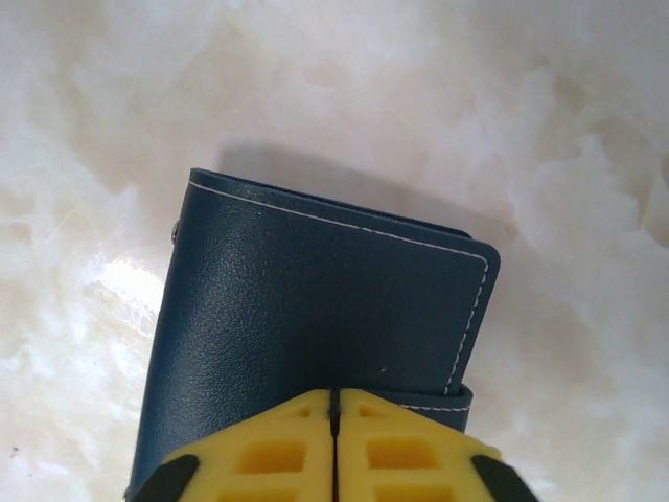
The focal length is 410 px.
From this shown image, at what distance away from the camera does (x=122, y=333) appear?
0.114m

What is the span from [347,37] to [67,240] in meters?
0.091

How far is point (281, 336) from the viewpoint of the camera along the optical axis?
9.2 cm

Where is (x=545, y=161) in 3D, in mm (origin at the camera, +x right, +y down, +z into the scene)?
(55, -25, 108)

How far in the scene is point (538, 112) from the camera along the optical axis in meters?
0.106

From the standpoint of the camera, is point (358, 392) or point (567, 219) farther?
point (567, 219)

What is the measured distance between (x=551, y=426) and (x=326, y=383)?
0.239 feet

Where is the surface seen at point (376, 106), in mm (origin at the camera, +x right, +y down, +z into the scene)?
(11, -38, 105)

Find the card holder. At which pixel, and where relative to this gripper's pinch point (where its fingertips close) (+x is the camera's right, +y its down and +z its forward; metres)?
(314,314), offset (-0.005, -0.022, -0.001)

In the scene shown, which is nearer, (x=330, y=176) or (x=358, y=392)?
(x=358, y=392)

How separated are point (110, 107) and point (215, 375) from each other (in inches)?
2.87

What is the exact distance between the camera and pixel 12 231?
10.9 centimetres

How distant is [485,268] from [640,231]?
0.052 m

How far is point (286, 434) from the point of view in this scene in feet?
0.232

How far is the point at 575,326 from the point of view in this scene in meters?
0.115

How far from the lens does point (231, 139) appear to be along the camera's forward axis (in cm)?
10.6

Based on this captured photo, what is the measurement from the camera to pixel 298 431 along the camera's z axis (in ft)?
0.233
